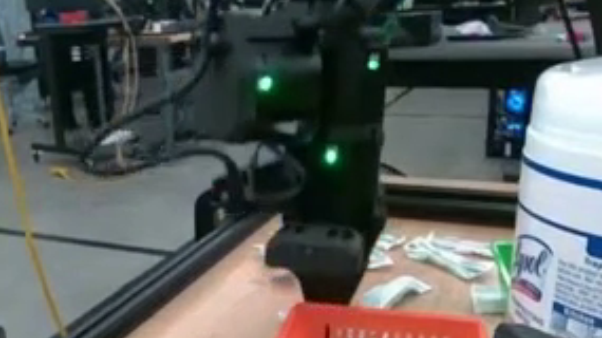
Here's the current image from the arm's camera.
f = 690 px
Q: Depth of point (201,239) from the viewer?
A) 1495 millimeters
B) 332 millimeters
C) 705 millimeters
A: C
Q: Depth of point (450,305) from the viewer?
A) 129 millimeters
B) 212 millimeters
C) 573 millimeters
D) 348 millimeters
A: C
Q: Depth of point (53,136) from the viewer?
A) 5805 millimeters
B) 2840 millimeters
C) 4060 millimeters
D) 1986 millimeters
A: C
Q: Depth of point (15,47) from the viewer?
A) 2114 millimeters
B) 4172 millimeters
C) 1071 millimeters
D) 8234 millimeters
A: B
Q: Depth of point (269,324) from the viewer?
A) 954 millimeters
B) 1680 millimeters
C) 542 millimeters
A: C
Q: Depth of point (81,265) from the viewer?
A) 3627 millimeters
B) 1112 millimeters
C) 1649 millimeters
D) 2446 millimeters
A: D
